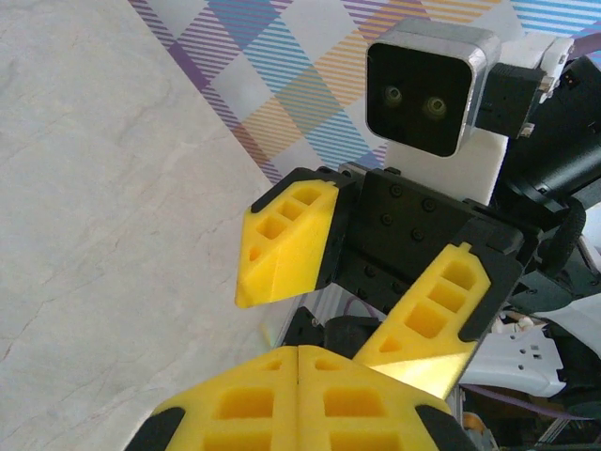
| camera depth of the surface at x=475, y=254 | 13 cm |
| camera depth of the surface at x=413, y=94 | 14 cm |
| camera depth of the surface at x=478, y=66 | 12 cm |
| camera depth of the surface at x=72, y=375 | 32 cm |
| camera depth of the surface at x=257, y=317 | 52 cm |
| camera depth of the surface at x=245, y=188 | 60 cm |
